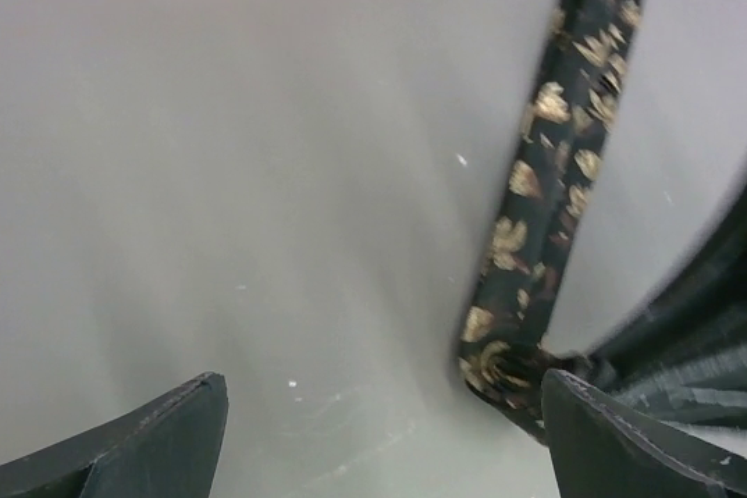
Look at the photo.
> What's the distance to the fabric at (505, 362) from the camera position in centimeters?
26.2
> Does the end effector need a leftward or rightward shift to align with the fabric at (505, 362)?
right
